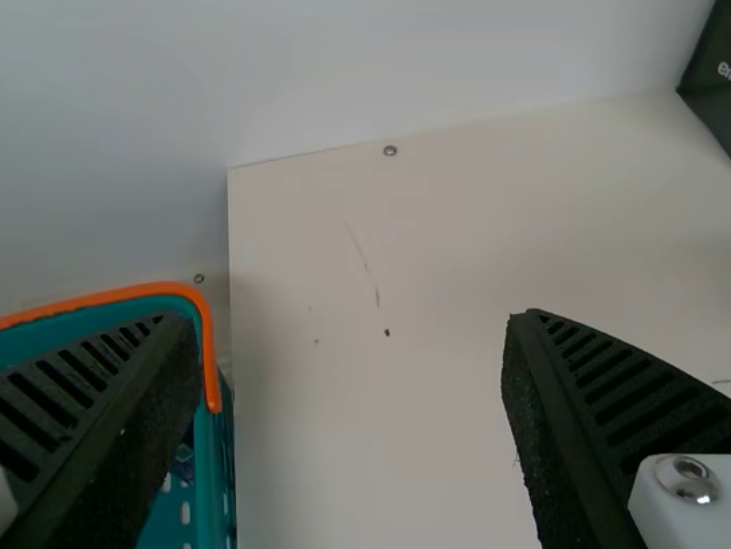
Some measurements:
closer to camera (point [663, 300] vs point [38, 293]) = point [663, 300]
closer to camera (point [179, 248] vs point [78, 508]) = point [78, 508]
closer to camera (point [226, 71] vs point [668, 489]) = point [668, 489]
